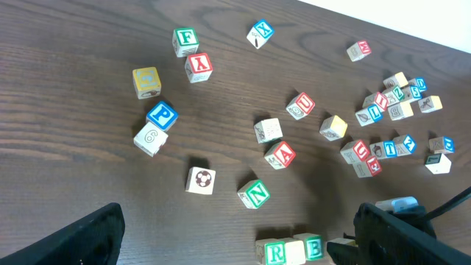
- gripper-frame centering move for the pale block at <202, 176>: 45 millimeters left and 111 millimeters down.
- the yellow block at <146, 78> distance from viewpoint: 311 millimeters.
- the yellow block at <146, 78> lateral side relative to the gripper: Left.
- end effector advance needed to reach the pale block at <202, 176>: 178 millimeters.
